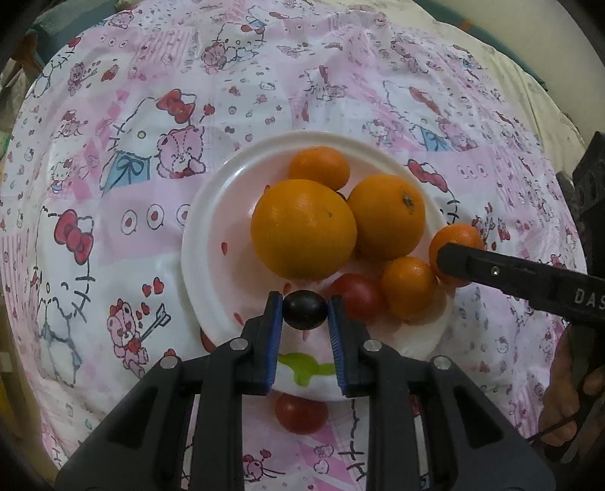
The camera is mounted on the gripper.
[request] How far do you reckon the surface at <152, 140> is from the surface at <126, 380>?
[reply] approximately 18.9 cm
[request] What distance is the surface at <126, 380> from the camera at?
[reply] approximately 9.6 cm
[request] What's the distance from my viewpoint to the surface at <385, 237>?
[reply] approximately 14.1 cm
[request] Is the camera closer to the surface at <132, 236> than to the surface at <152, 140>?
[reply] yes
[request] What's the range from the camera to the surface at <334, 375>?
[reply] approximately 12.0 cm
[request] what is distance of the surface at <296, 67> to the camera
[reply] approximately 21.9 cm
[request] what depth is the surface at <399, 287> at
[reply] approximately 13.5 cm
